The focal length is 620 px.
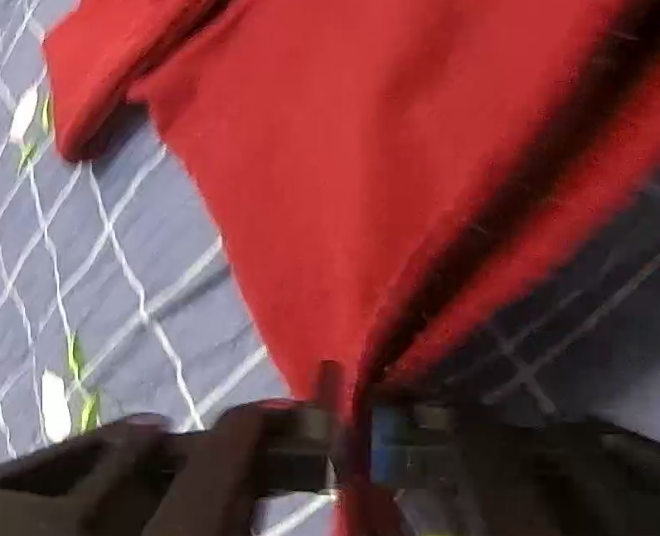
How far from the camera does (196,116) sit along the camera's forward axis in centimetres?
28.7

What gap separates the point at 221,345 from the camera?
26.9 centimetres

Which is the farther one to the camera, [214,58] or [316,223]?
[214,58]

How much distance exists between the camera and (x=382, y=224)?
0.203 metres

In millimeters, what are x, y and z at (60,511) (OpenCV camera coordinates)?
(-34, 31, 67)

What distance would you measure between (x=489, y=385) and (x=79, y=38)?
13.89 inches

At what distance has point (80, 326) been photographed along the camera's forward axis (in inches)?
13.53

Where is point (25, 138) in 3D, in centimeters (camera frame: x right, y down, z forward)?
(-24.8, -10.1, 44.8)

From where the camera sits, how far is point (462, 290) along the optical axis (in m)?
0.133

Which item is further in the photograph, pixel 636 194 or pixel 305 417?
pixel 636 194

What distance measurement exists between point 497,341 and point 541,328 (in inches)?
0.59

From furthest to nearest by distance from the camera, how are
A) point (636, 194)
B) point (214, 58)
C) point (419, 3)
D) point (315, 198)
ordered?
1. point (214, 58)
2. point (315, 198)
3. point (419, 3)
4. point (636, 194)

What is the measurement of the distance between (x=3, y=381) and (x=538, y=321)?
0.397 m

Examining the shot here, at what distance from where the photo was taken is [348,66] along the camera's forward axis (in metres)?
0.225

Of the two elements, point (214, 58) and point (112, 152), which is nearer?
point (214, 58)

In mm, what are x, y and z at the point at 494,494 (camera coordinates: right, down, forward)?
(21, 29, 73)

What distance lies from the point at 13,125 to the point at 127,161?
0.213 m

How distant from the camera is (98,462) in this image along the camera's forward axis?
3.31 inches

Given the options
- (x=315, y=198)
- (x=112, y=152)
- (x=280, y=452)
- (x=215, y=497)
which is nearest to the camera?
(x=215, y=497)

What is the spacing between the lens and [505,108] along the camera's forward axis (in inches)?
7.23

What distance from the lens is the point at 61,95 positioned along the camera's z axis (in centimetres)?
36.3

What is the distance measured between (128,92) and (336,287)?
0.178 m

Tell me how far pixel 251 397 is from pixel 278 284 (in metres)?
0.054
